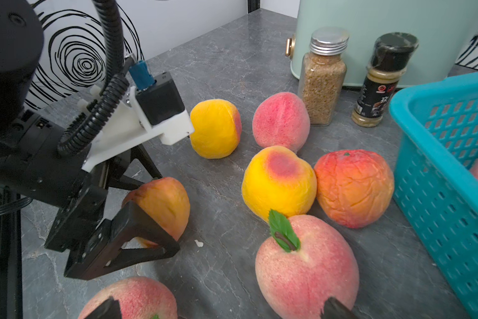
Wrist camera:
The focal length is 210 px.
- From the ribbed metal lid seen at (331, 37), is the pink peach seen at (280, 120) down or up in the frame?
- down
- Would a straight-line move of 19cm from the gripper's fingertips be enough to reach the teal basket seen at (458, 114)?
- no
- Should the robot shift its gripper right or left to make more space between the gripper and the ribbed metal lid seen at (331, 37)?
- left
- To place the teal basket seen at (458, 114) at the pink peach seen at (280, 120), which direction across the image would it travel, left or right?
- left
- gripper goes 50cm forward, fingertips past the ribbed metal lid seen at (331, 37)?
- yes
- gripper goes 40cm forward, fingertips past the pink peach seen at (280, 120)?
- yes
